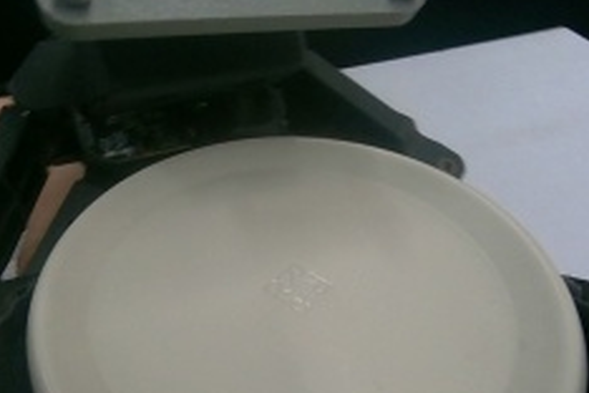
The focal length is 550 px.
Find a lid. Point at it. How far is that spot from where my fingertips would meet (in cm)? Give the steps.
Where the fingertips would meet: at (284, 301), depth ~ 11.2 cm
Lid: at (303, 333), depth ~ 7.3 cm
Ahead = object depth - fingertip depth = 7.3 - 11.2 = -3.9 cm
Right of the fingertips ~ 0.0 cm
Down from the fingertips ~ 0.2 cm
Total distance = sqrt(ahead**2 + right**2 + down**2) = sqrt((-3.9)**2 + 0.0**2 + 0.2**2) = 3.9 cm
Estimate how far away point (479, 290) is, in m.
0.078
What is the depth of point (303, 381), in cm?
6.8
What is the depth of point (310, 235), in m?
0.084
